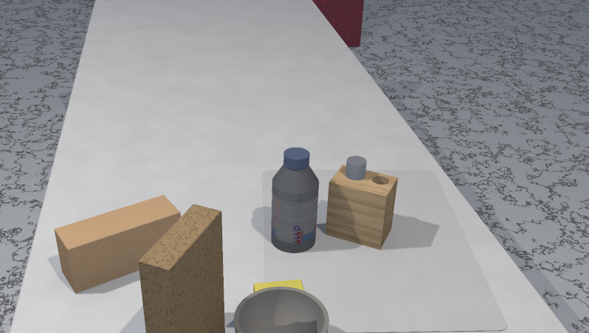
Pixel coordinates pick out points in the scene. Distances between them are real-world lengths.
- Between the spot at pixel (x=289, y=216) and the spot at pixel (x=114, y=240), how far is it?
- roughly 20cm
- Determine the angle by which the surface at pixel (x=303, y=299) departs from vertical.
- roughly 8°
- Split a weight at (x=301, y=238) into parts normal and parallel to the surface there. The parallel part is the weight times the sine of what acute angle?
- roughly 90°
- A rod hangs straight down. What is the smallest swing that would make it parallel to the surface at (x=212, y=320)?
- roughly 0°
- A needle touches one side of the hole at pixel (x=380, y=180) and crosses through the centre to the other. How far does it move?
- roughly 2cm
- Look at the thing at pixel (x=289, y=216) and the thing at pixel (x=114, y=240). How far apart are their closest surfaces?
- roughly 11cm
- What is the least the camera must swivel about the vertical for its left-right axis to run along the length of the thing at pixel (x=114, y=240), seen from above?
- roughly 35°
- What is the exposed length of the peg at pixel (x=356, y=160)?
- roughly 2cm
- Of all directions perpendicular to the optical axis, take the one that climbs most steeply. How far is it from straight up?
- roughly 30°
